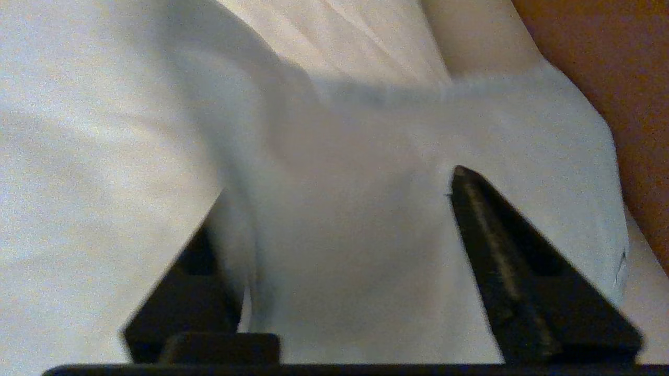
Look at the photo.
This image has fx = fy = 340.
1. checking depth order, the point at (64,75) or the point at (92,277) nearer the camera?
point at (92,277)
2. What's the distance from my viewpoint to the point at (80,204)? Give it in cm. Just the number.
28.9
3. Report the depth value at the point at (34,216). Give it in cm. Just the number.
27.1
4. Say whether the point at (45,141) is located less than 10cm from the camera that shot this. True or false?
False
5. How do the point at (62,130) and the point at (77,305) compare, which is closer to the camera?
point at (77,305)
